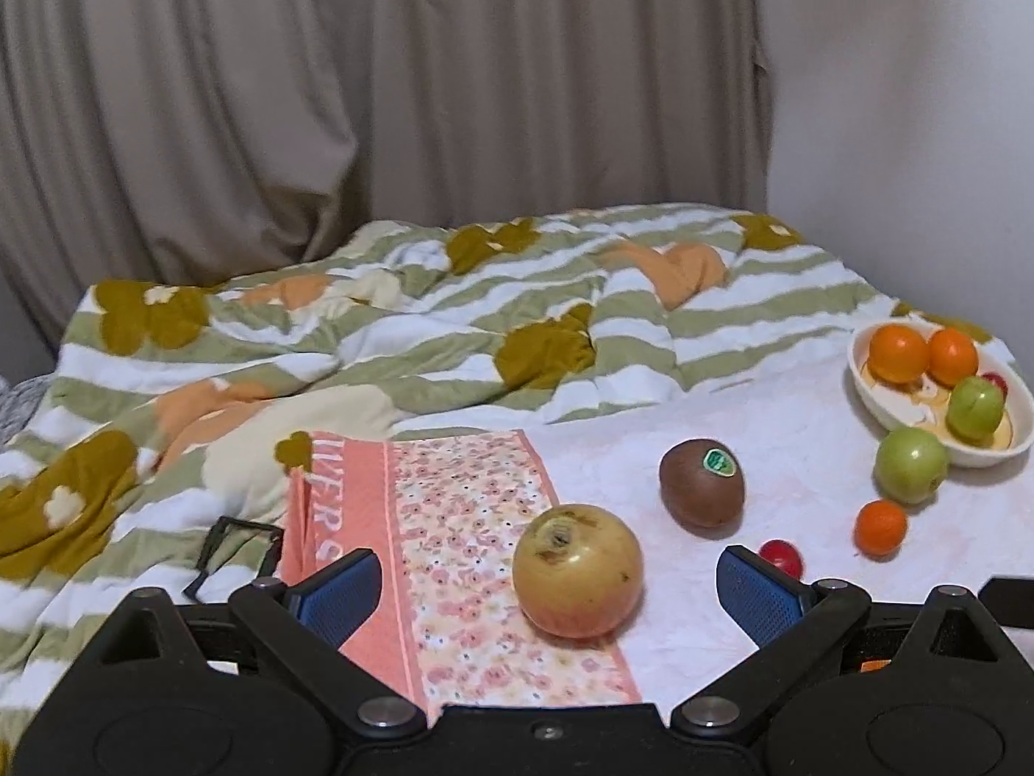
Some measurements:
If the brown kiwi near (701, 485) were pushed a little toward the right edge of the frame, would it get farther from the centre?
A. yes
B. no
A
Which side border of the image, right or left, has more space between it and the brown kiwi near (701, 485)?
A. left
B. right
A
